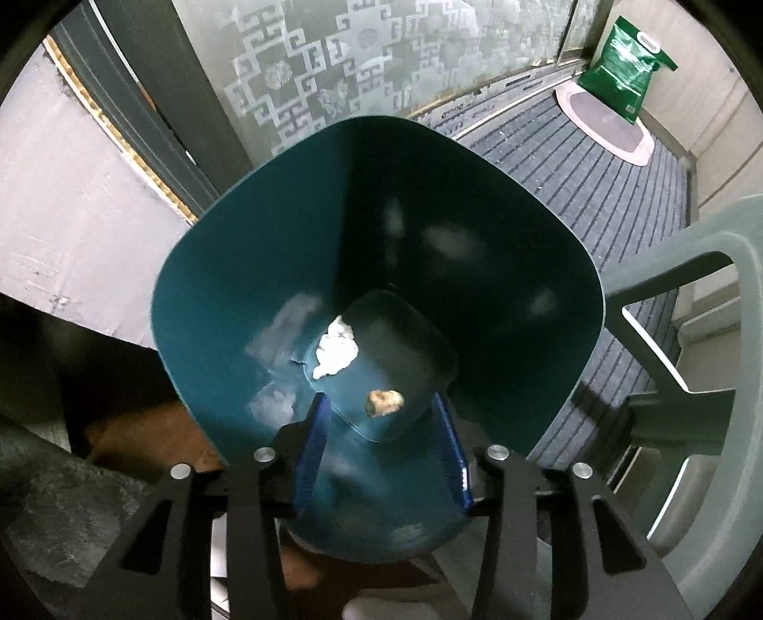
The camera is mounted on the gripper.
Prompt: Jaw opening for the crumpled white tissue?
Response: About 5.0 centimeters.

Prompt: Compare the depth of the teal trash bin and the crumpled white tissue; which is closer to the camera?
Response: The teal trash bin.

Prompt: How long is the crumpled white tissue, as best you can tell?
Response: About 7.5 centimeters.

